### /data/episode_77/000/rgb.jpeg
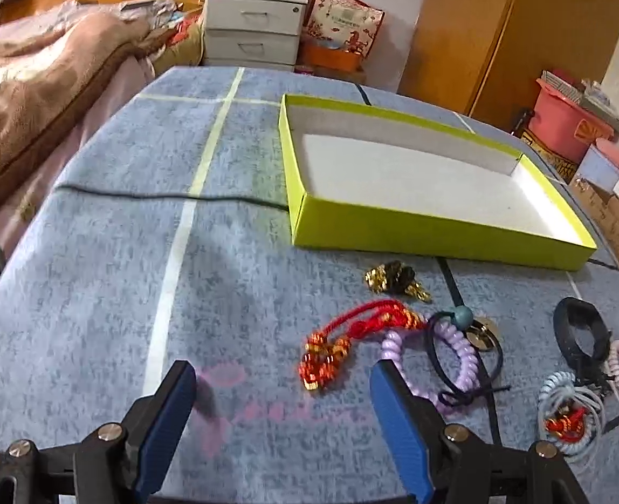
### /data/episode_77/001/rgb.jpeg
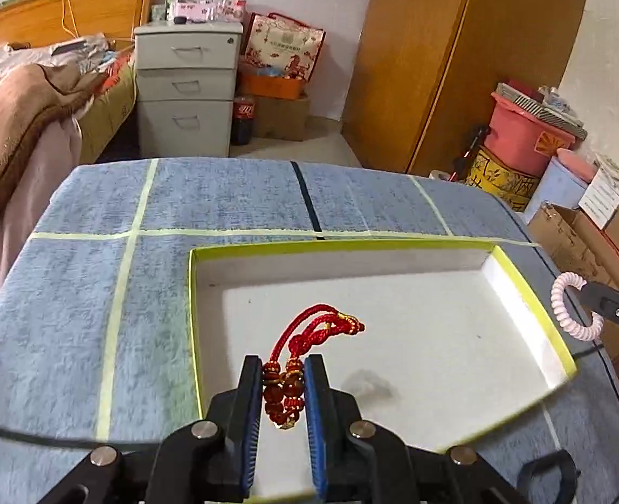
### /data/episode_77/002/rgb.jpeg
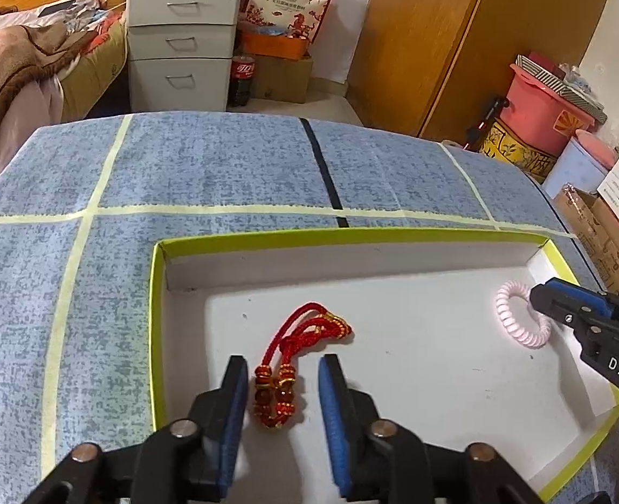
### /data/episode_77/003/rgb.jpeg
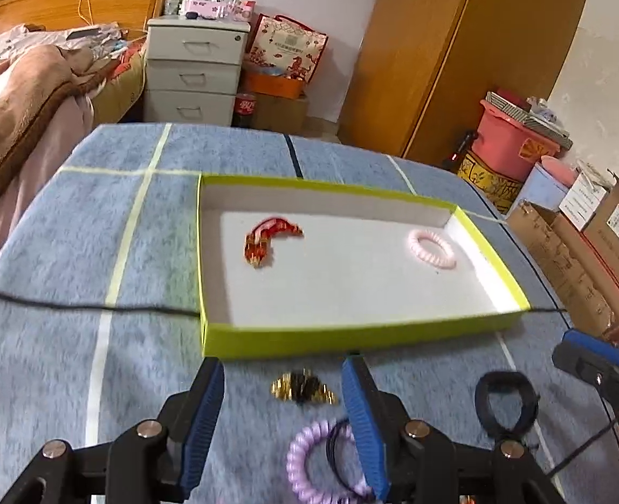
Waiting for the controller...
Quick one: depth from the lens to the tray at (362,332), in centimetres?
18.8 cm
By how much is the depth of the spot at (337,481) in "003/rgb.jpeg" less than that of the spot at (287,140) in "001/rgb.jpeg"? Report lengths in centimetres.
146.0 cm
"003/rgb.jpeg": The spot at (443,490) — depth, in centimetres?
5.2 cm
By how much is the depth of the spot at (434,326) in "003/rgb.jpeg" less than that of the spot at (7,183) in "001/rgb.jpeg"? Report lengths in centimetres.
16.1 cm
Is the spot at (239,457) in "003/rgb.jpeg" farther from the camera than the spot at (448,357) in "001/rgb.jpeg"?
nope
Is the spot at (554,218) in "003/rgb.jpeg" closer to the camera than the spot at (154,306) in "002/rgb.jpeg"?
nope
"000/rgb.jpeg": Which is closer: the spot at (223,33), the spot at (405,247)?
the spot at (405,247)
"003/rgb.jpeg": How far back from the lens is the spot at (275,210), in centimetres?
29.2 cm
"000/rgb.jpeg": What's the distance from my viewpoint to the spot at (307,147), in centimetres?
25.9 cm
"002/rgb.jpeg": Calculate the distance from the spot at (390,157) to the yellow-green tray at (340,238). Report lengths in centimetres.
15.2 cm
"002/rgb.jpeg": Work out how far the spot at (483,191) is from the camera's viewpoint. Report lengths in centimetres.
29.4 cm
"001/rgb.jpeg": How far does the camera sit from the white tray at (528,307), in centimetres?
25.2 cm
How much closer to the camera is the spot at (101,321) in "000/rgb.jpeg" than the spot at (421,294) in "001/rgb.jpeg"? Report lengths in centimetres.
13.5 cm
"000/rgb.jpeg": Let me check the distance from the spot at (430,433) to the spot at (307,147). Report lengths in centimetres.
22.9 cm
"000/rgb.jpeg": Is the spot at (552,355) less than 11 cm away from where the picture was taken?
nope
